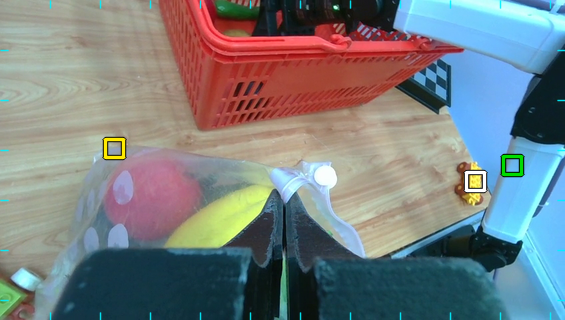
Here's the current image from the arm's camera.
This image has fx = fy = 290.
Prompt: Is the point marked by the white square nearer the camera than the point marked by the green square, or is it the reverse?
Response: For the point marked by the white square versus the point marked by the green square, closer to the camera is the point marked by the green square.

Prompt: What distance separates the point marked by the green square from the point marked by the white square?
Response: A straight line from the point marked by the green square to the point marked by the white square would be 30.9 centimeters long.

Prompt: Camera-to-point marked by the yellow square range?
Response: In camera coordinates, the point marked by the yellow square has a depth of 38.1 centimeters.

